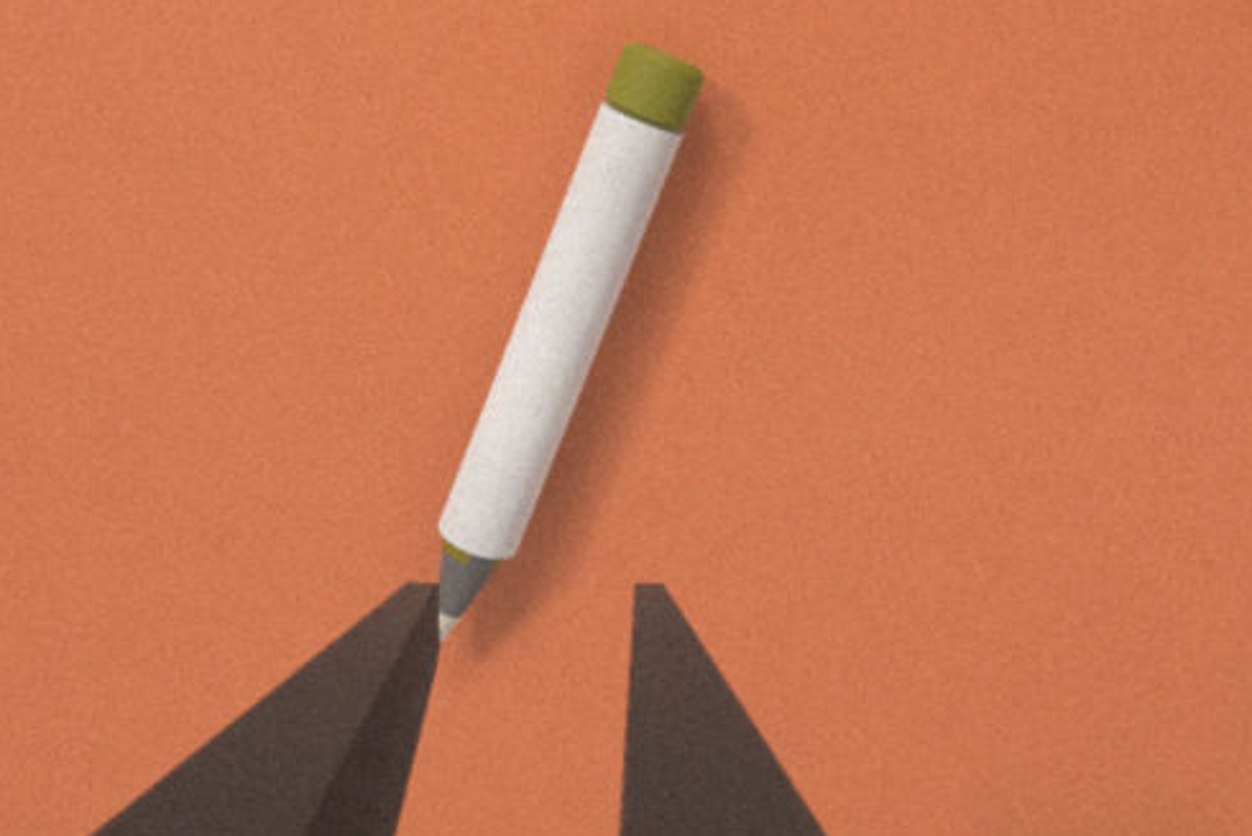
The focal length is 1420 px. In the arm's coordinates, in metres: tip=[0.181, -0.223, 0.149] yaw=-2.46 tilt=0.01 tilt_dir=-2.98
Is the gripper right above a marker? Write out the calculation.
Marker: pixel (563, 318)
Going straight down, the gripper lands at: (575, 377)
Gap right in the picture ≈ -0.002 m
Gap up in the picture ≈ 0.009 m
Picture right, in the arm's axes = (cos(yaw), sin(yaw)) = (cos(-2.46), sin(-2.46)) = (-0.777, -0.630)
Picture up, in the arm's axes = (-sin(yaw), cos(yaw)) = (0.630, -0.777)
Move = gap right · picture right + gap up · picture up = -0.002 · (-0.777, -0.630) + 0.009 · (0.630, -0.777) = (0.007, -0.006) m
Goal = tip + move = (0.181, -0.223) + (0.007, -0.006) = (0.188, -0.229) m
Length of the move = √(0.007² + (-0.006)²) = 0.009 m
Lined up (within 0.02 m)? 0.009 < 0.02, so yes
